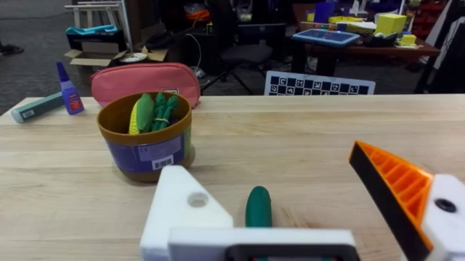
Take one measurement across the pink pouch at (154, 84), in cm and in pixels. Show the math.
True size ≈ 23.5 cm
Opposite edges: (91, 84), (199, 85)
Size in pixels = √((199 - 91)² + (85 - 84)²) = 108 px
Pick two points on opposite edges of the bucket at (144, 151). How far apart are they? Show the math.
True size ≈ 12.8 cm
Opposite edges: (110, 152), (191, 115)
Size in pixels = √((191 - 110)² + (152 - 115)²) = 89 px
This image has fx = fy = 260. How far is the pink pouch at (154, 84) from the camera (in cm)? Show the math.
Distance from the camera = focal length · true size / size in pixels = 260 · 23.5 / 108 = 56.6 cm
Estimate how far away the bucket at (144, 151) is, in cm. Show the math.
Distance from the camera = focal length · true size / size in pixels = 260 · 12.8 / 89 = 37.4 cm
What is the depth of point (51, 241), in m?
0.325
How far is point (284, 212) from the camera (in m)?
0.365
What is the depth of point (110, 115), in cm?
42.6
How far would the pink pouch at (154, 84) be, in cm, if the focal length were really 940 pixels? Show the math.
Distance from the camera = focal length · true size / size in pixels = 940 · 23.5 / 108 = 204.5 cm
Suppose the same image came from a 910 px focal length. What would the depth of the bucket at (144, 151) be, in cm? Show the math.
Distance from the camera = focal length · true size / size in pixels = 910 · 12.8 / 89 = 130.9 cm
